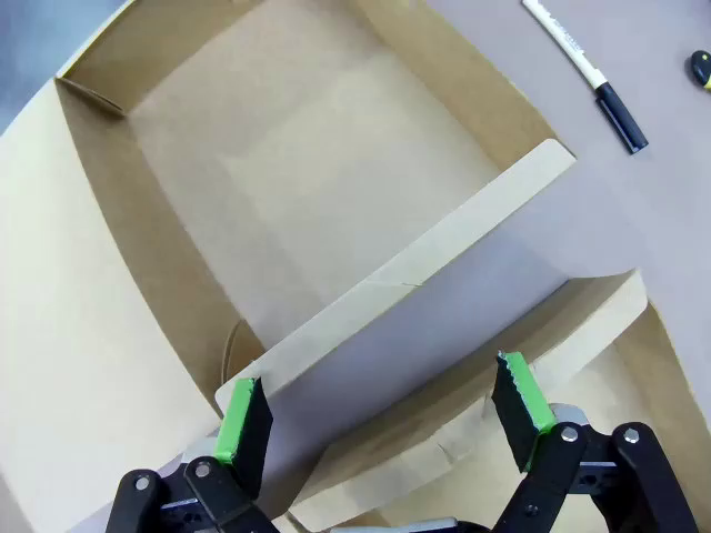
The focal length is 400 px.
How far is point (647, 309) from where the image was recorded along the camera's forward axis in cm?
15.6

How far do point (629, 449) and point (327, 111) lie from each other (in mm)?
244

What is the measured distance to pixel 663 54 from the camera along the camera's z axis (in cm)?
22.2

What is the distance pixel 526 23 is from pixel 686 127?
14.8 cm

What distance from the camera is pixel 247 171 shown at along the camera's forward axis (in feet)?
0.83

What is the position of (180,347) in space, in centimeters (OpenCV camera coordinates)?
(-7.8, 3.3, 16.6)

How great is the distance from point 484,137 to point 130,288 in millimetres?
205

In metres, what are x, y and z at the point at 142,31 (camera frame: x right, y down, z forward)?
(-0.147, -0.167, 0.215)

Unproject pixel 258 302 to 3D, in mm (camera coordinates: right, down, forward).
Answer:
(-61, 19, 248)

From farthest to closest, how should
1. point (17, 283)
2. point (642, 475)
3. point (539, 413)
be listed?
1. point (17, 283)
2. point (539, 413)
3. point (642, 475)

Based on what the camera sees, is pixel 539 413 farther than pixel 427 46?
No

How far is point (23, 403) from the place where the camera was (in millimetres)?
163

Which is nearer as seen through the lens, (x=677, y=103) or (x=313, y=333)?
(x=313, y=333)

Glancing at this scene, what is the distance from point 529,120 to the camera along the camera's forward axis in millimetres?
158

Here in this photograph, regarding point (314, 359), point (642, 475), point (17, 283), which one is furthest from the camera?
point (17, 283)

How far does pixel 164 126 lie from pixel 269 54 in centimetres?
9.4

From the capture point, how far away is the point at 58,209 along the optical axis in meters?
0.17

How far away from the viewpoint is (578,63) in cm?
22.9

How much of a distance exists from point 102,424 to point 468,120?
25.9 centimetres

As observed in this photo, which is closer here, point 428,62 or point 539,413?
point 539,413

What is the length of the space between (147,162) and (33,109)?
3.90 inches

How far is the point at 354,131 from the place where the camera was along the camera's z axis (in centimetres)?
24.6

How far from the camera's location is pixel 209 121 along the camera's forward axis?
259mm
